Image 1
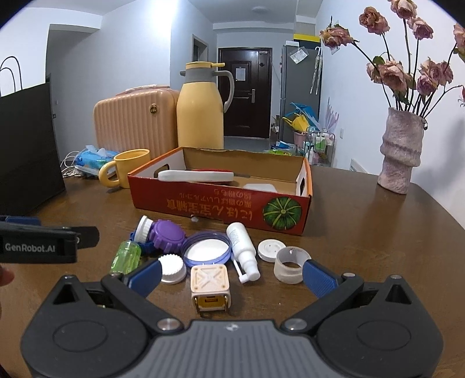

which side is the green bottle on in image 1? left
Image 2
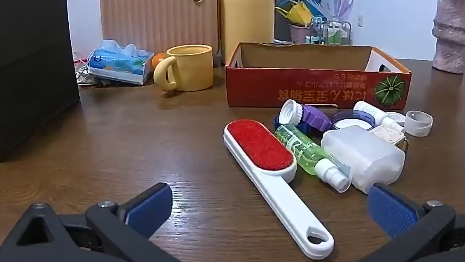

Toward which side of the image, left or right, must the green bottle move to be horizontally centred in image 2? left
